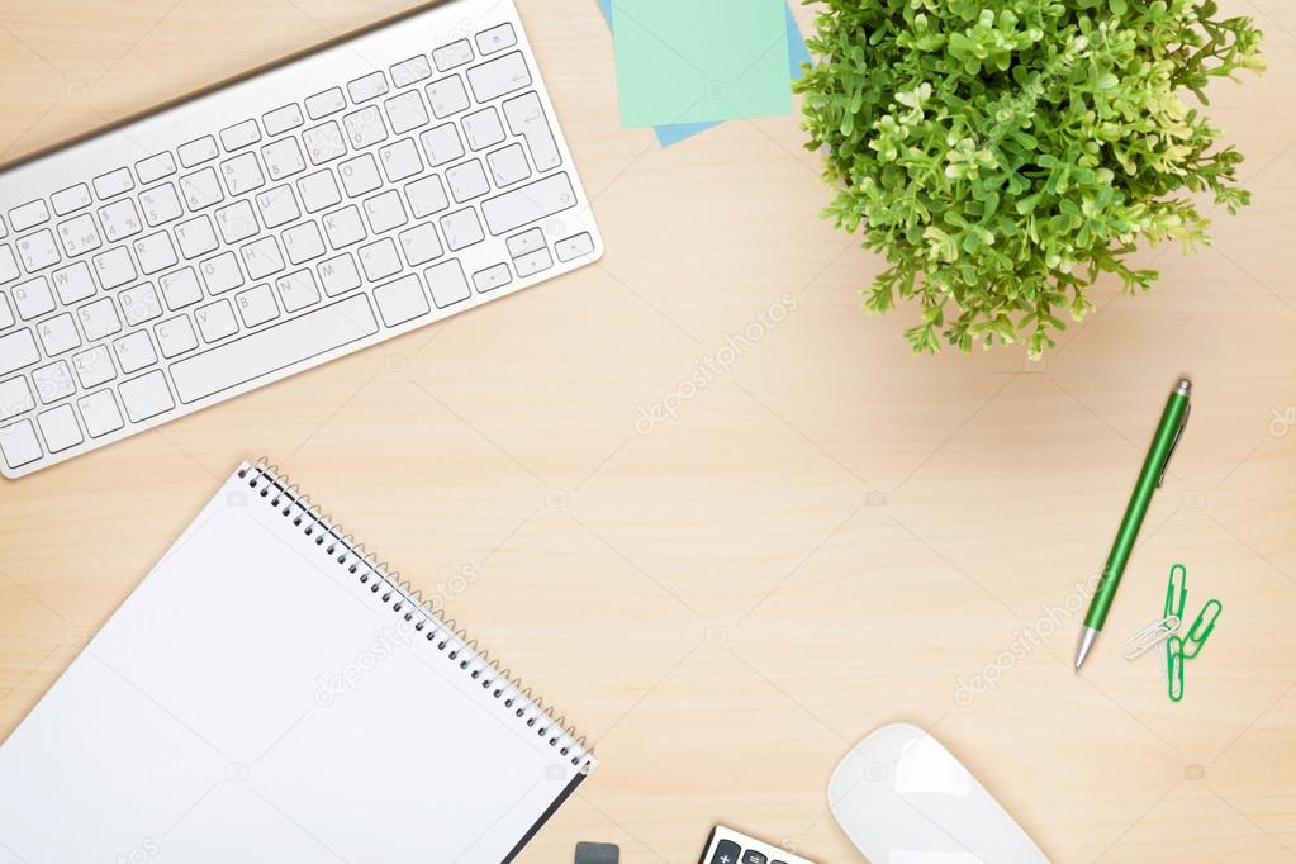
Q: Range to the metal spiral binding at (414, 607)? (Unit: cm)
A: That's 72.0 centimetres.
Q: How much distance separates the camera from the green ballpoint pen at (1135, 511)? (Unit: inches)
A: I'd estimate 28.1 inches.
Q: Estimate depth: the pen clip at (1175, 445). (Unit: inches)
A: Estimated at 28.3 inches.
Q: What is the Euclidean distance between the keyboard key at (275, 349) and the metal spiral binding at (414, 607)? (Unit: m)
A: I get 0.131 metres.
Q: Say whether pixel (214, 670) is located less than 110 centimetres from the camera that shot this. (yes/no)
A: yes
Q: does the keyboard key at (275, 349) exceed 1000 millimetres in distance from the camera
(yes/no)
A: no
